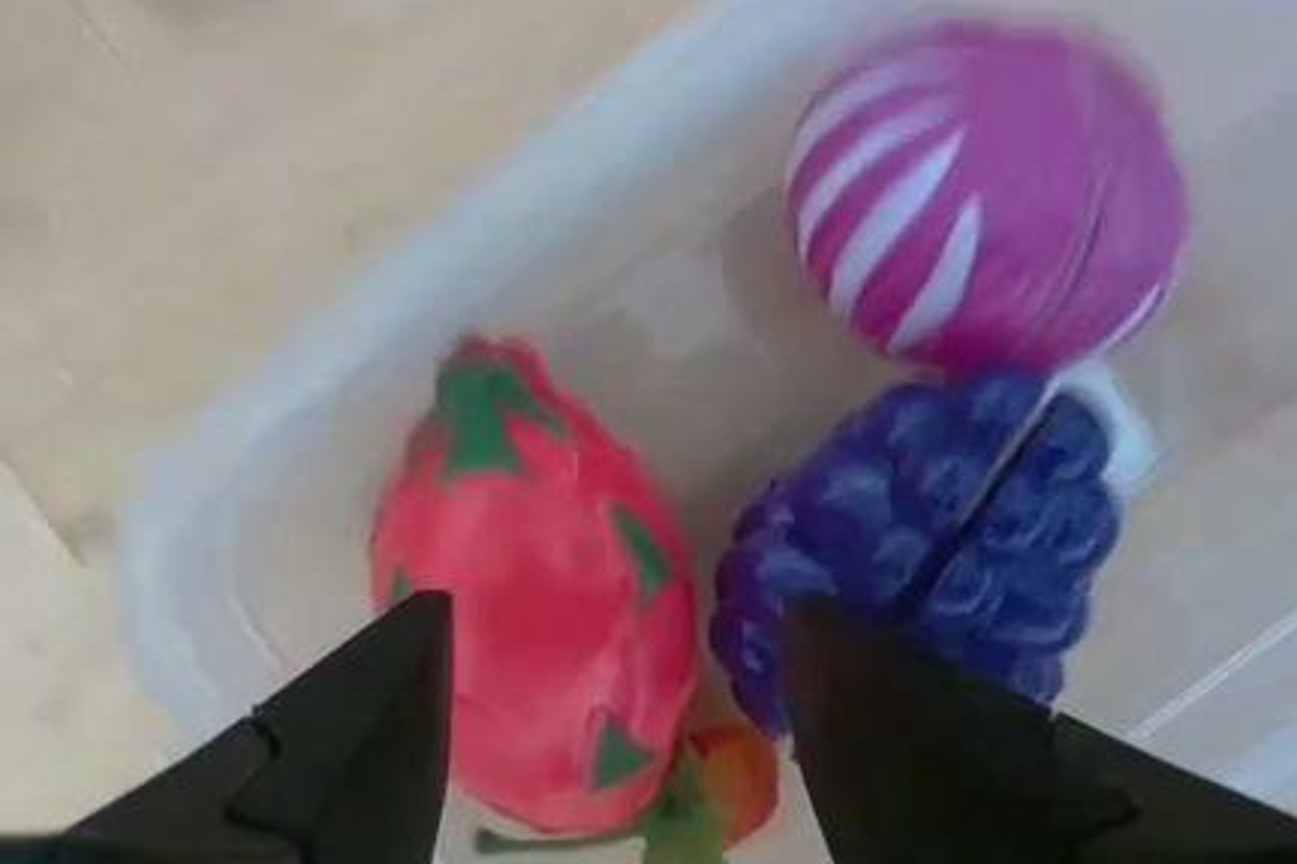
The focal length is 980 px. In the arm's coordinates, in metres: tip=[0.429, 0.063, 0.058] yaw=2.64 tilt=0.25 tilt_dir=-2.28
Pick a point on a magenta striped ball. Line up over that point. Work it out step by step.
Magenta striped ball: pixel (988, 188)
Spot straight below the gripper: (611, 608)
Gap right in the image ~ 0.045 m
Gap up in the image ~ 0.052 m
Image right, in the arm's axes = (cos(yaw), sin(yaw)) = (cos(2.64), sin(2.64)) = (-0.877, 0.481)
Image up, in the arm's axes = (-sin(yaw), cos(yaw)) = (-0.481, -0.877)
Move = gap right * image right + gap up * image up = 0.045 * (-0.877, 0.481) + 0.052 * (-0.481, -0.877) = (-0.064, -0.024) m
Target = tip + move = (0.429, 0.063) + (-0.064, -0.024) = (0.365, 0.039) m
Distance to move = sqrt((-0.064)**2 + (-0.024)**2) = 0.068 m
Lined up already (within 0.02 m)? 0.068 >= 0.02, so no
